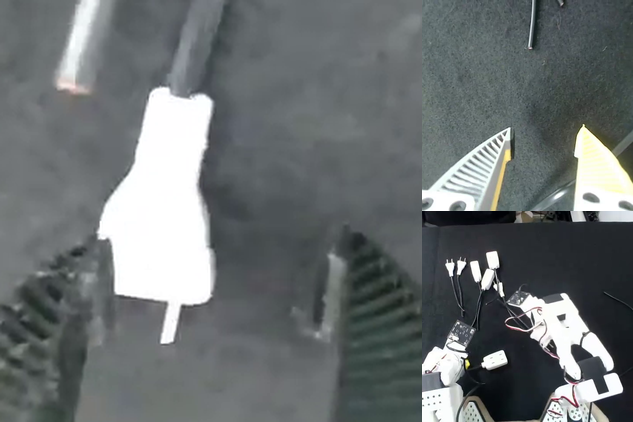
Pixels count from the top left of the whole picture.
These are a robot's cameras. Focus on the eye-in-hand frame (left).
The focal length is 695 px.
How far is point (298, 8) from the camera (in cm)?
11.3
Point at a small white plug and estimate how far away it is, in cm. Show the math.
Pixel: (163, 204)
Endpoints: (155, 89), (156, 299)
Apparent size = sqrt((156 - 155)^2 + (299 - 89)^2) = 210 px
Physical size ≈ 3.8 cm
Depth = focal length * physical size / apparent size = 695 * 3.8 / 210 = 12.6 cm
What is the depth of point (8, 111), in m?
0.126
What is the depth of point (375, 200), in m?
0.130
